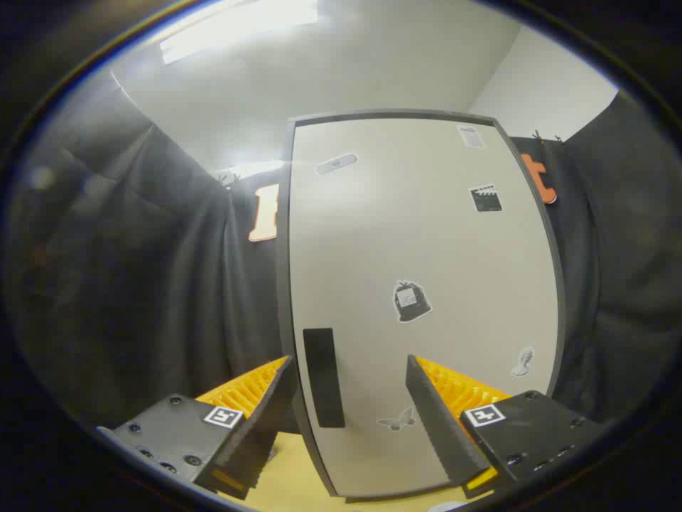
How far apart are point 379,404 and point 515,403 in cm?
18.4

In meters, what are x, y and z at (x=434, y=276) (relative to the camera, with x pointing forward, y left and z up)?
(0.228, -0.097, -0.024)

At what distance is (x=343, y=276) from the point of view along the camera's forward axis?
239 millimetres

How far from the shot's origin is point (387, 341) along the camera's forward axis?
0.216 meters

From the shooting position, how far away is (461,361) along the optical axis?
199 millimetres

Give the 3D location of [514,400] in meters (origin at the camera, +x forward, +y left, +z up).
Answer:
(0.057, -0.071, -0.068)

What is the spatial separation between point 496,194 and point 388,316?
226mm

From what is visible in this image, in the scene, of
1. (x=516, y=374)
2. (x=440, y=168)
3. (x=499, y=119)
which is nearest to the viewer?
(x=516, y=374)

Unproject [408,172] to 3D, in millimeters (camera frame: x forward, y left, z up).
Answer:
(266, -83, 121)

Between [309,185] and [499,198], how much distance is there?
245mm

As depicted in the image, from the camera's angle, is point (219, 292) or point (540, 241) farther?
point (219, 292)

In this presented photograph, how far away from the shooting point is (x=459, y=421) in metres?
0.060

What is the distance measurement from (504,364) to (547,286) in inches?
4.90

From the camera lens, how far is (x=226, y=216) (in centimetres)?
91.2

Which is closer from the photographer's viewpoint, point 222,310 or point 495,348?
point 495,348

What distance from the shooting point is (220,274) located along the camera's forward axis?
78.0 centimetres

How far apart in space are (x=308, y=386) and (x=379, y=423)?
9.4cm

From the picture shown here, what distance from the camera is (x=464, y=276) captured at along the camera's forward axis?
224 mm

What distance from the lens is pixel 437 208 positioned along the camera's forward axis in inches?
9.78

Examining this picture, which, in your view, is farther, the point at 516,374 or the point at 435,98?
the point at 435,98

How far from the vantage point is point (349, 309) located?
229mm

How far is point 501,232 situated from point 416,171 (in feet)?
0.447

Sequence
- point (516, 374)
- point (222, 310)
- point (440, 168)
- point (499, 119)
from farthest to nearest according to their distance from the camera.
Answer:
point (499, 119), point (222, 310), point (440, 168), point (516, 374)
